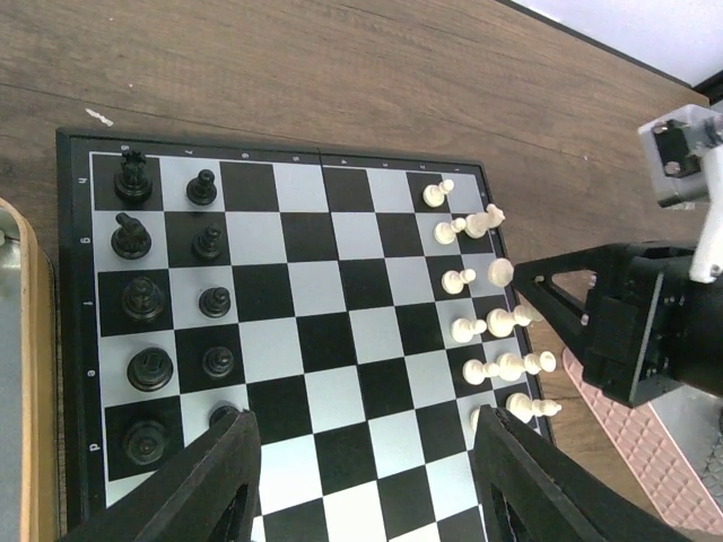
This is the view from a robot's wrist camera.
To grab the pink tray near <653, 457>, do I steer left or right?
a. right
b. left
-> a
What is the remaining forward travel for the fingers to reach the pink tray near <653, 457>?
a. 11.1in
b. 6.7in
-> b
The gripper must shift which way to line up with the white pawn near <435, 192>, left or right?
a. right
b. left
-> a
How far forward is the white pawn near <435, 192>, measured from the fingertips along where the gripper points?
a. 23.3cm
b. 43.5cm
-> a
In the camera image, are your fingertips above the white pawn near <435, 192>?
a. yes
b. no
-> b
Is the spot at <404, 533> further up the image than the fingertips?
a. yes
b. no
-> b
